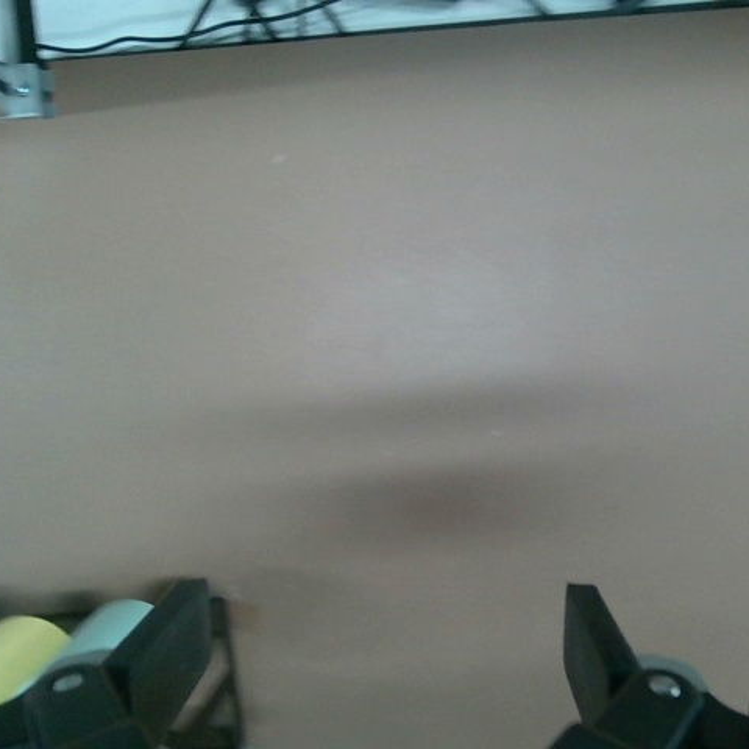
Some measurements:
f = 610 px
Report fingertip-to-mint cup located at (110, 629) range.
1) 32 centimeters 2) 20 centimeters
1)
